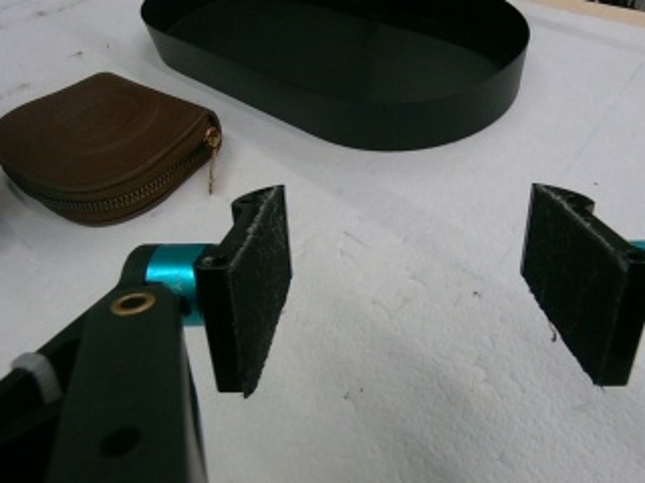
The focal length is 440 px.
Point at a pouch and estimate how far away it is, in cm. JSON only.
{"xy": [97, 141], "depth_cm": 21.7}
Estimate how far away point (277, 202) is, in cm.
11.0
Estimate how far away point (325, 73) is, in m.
0.294
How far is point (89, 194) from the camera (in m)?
0.200
